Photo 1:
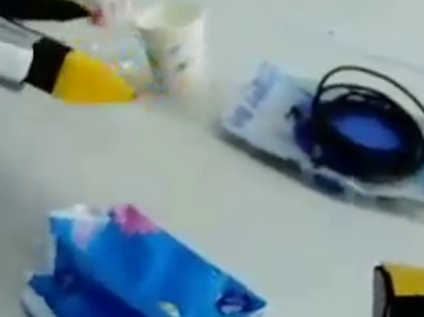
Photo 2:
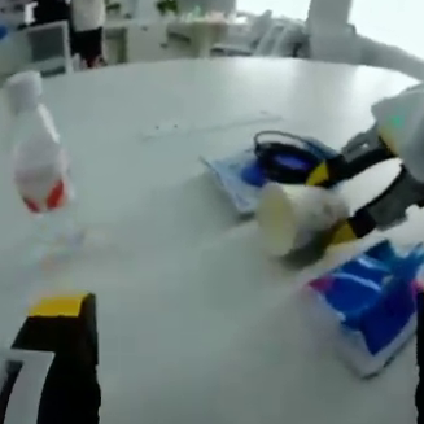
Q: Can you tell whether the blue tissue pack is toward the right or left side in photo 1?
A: Left.
